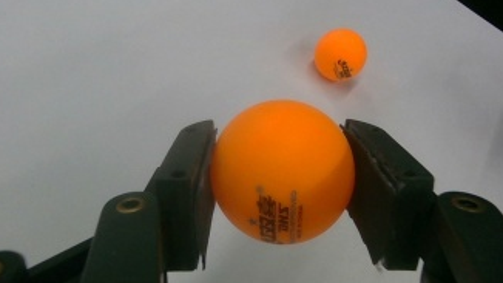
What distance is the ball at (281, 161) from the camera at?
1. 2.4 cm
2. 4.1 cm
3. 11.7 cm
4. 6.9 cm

4. 6.9 cm

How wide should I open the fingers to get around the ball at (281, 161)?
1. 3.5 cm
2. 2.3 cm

1. 3.5 cm

